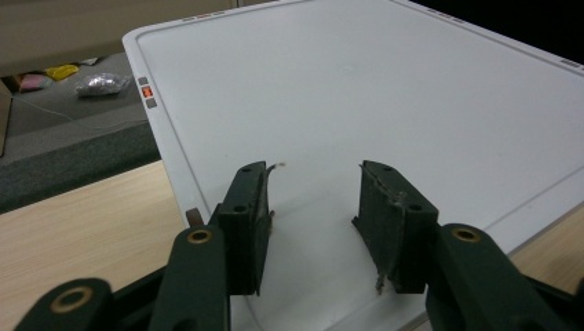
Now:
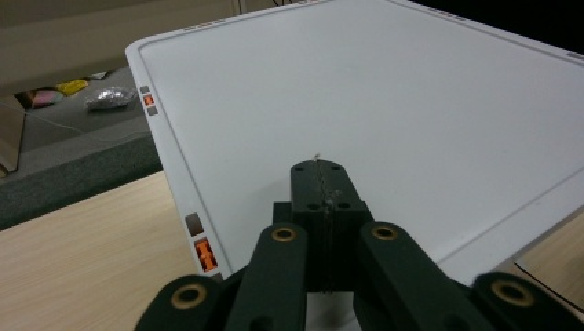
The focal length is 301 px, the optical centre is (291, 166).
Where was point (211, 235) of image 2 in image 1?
hidden
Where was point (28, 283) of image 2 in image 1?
[17, 272]
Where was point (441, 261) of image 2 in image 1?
hidden
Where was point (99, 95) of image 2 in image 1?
[90, 82]
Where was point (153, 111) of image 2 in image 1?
[152, 103]
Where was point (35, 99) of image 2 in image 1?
[22, 84]
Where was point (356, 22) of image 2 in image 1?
[356, 20]
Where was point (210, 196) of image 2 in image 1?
[209, 191]
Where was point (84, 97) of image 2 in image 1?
[74, 83]
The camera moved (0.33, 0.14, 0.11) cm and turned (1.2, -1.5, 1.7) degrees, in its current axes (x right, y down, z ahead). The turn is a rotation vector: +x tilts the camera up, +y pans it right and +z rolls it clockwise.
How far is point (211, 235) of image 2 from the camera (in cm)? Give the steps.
In image 1: hidden, so can't triangulate
Depth ≈ 10.5 cm
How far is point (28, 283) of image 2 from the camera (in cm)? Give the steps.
In image 1: (17, 272)
Lens distortion: small
Without the rotation = (17, 272) rotated by (-1.2, 1.5, -1.7) degrees = (32, 284)
Disparity in x = 32 - 28 = 4 px, too small to triangulate
Depth ≈ 27.3 cm
